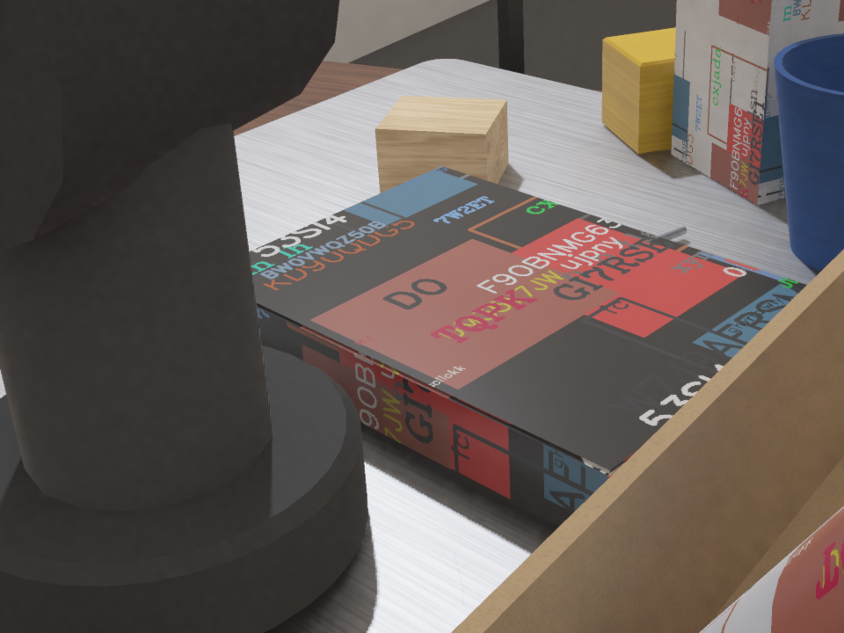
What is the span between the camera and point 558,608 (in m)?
0.273

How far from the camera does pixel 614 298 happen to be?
0.458 m

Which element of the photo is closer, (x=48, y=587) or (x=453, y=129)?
(x=48, y=587)

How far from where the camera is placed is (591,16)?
13.159 ft

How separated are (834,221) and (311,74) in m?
0.243

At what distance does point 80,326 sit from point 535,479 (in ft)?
0.467

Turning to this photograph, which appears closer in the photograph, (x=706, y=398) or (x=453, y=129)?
(x=706, y=398)

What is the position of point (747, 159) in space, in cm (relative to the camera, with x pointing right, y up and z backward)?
(14.2, 6.8, -58.1)

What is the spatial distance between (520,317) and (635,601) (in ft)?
0.523

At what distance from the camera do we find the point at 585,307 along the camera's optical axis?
454 mm

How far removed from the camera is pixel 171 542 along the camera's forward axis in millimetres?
342

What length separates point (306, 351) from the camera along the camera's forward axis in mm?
457

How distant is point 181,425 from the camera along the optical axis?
0.347 m

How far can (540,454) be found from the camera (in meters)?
0.388

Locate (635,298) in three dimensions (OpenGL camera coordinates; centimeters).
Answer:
(7.3, 0.6, -45.7)

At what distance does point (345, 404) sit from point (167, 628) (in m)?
0.087

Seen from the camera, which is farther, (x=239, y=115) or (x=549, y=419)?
(x=549, y=419)
